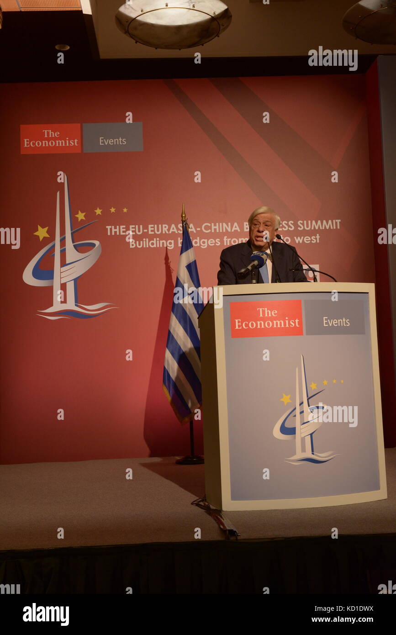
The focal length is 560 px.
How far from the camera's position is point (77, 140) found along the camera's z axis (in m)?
4.90

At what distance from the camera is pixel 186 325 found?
4.41m

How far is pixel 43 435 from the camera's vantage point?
469 cm

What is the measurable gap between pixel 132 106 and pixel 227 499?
146 inches

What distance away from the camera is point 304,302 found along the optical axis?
99.8 inches

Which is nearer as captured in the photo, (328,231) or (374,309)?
(374,309)

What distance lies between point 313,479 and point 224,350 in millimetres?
686

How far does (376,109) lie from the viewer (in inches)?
191

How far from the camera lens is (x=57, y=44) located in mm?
4410

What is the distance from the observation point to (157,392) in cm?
479

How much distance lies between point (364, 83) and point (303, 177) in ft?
3.42

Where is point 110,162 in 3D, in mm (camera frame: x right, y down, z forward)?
(-766, -1354, 4910)

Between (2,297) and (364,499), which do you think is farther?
(2,297)

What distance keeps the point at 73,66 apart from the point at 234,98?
1414 mm

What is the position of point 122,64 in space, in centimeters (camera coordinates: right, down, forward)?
(-63, -211, 468)

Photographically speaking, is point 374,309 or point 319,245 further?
point 319,245

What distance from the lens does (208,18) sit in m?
3.92

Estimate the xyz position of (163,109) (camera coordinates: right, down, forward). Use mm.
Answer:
(-303, -1836, 4973)

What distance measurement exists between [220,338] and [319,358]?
1.48 ft

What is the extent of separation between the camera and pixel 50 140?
192 inches

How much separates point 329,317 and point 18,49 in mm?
3456
